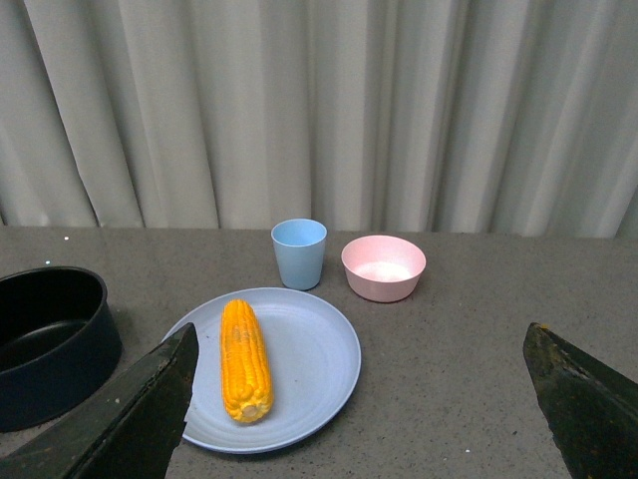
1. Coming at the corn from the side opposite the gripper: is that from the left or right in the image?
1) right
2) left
2
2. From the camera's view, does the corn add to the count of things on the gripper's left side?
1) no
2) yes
2
